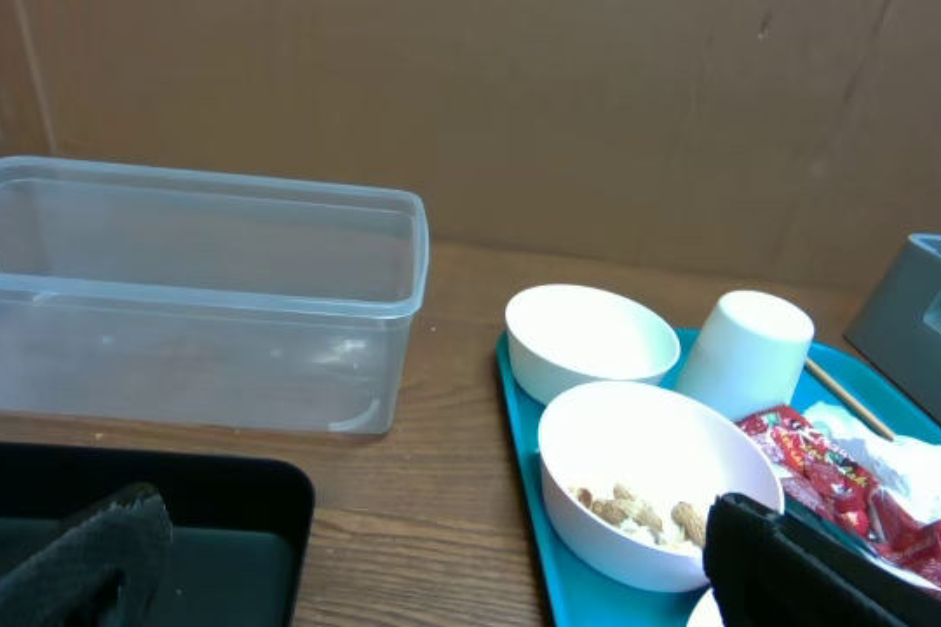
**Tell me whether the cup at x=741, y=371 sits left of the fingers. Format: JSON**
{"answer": false}

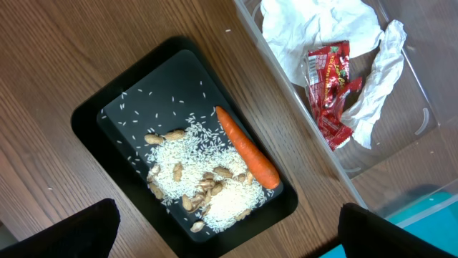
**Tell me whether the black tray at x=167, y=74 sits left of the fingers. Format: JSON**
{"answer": true}

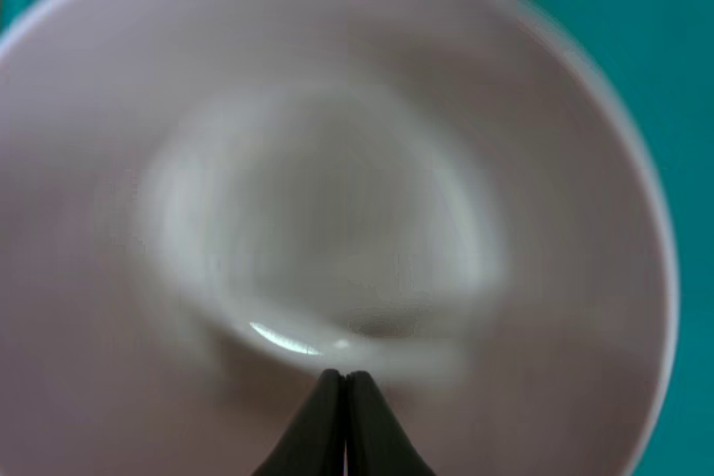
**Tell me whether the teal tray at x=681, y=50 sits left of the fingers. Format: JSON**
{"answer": false}

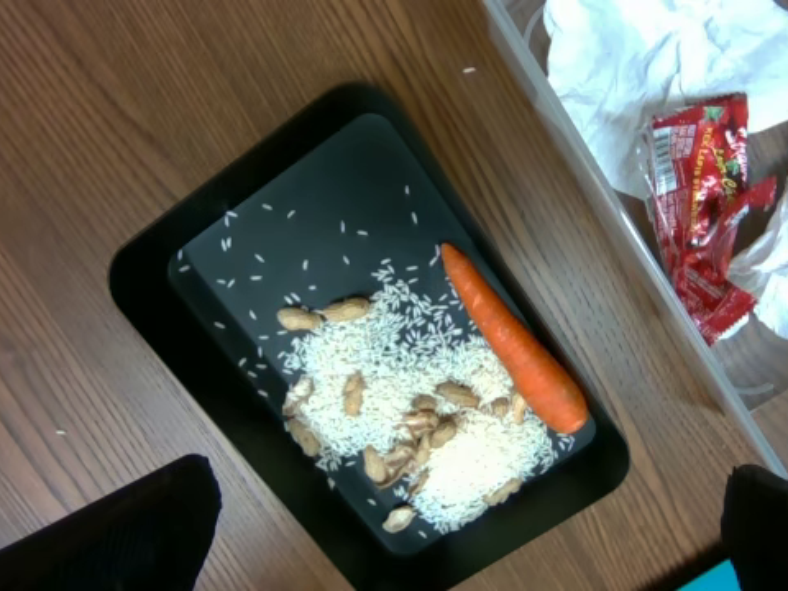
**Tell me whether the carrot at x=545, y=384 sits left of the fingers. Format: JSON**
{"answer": false}

